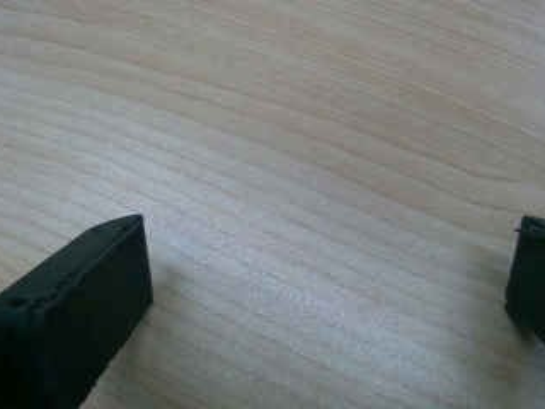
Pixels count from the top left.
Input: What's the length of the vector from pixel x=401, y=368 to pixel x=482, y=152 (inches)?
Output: 2.8 inches
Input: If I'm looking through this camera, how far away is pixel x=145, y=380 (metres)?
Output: 0.090 metres
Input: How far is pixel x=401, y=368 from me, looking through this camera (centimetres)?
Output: 8.7 centimetres
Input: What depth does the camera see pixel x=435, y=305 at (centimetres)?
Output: 9.3 centimetres
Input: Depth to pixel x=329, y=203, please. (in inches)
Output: 4.2 inches
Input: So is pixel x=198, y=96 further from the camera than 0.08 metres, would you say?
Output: yes
